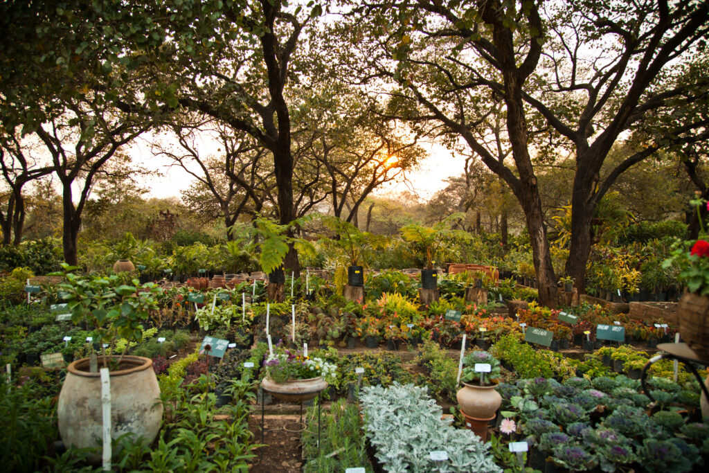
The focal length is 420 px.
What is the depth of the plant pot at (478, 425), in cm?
353.7
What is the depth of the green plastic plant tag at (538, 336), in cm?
499.2
